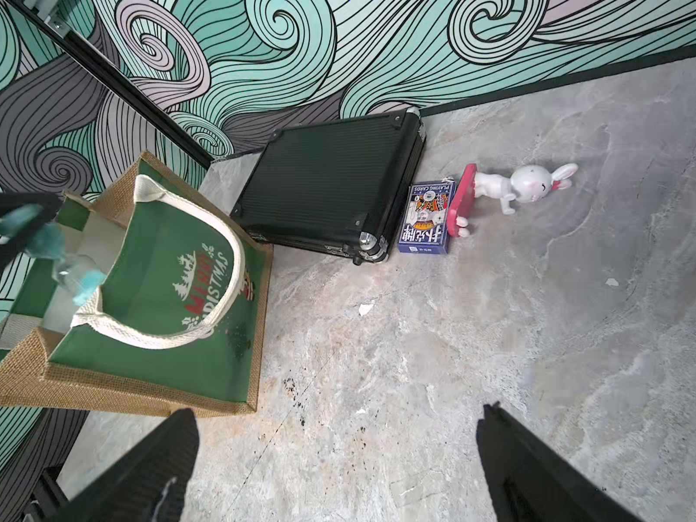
depth of the point at (x=25, y=326)
(Unit: meters)

0.296 m

Estimate the distance between the camera and the point at (x=467, y=231). (Unit: meters)

0.360 m

The point at (x=470, y=227) is how far from the camera (meters)?

0.373 m

I'd like the distance from the camera to the point at (x=513, y=153). (Unit: meters)

0.389 m

depth from camera for the point at (x=547, y=387)
(Unit: meters)

0.277 m

How far apart are the point at (x=467, y=231) and the point at (x=547, y=387) in real space, point to point (meters)?

0.166 m

Say whether the point at (x=328, y=396) is located less than 0.58 m from the camera that shot this.

Yes

